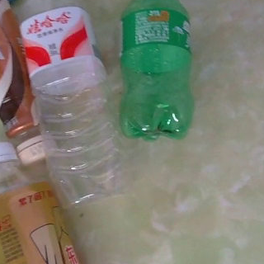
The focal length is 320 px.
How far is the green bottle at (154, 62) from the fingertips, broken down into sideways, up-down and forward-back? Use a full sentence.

The hand-frame displacement from the fingertips to the green bottle at (154, 62) is 0.3 cm to the left, 0.8 cm up and 17.6 cm forward.

